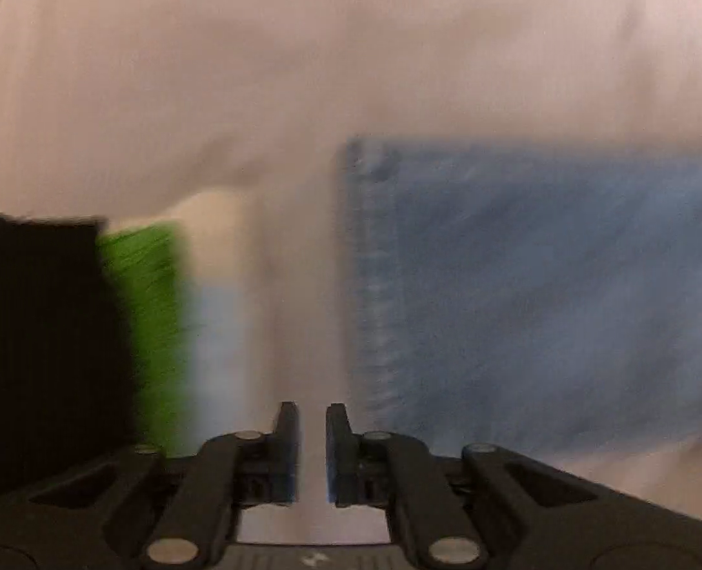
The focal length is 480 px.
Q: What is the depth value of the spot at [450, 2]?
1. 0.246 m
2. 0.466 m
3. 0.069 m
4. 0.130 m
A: 1
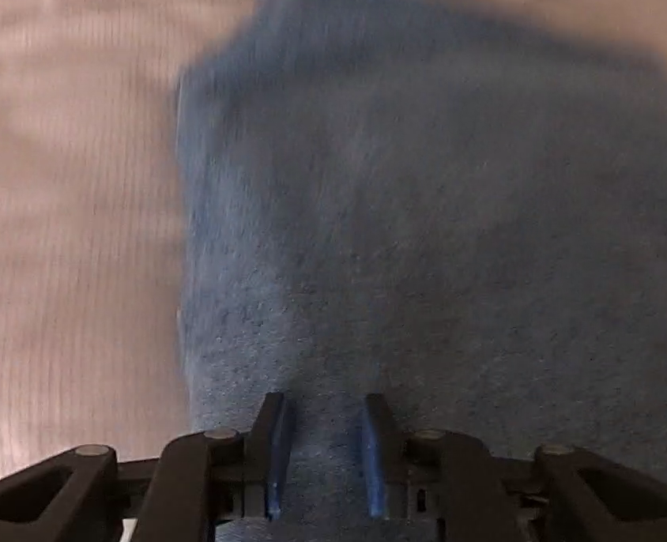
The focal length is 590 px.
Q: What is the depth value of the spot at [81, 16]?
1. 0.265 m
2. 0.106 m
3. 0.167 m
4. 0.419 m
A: 1
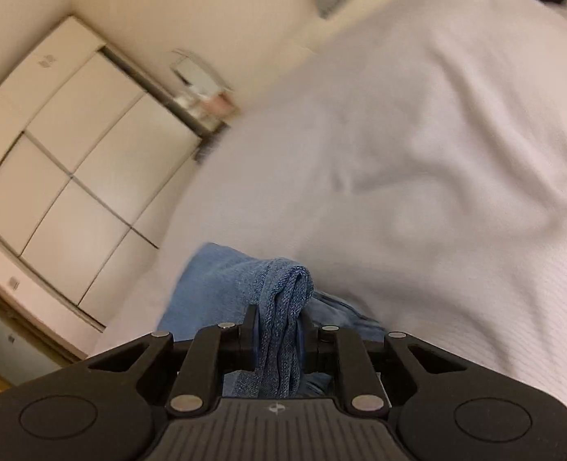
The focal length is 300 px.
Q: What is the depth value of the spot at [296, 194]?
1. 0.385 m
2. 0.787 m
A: 1
